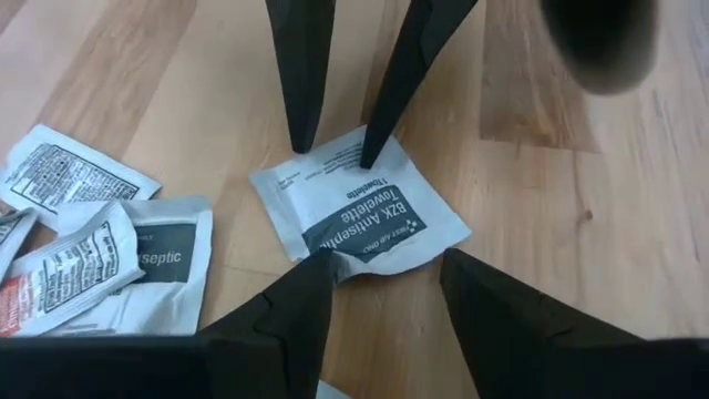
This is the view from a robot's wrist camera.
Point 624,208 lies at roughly 4.4 inches from the camera.
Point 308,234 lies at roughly 4.4 inches from the camera.
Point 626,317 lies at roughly 3.9 inches from the camera.
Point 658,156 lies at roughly 4.6 inches from the camera.
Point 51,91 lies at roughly 5.9 inches from the camera.
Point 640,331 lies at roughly 3.8 inches from the camera.
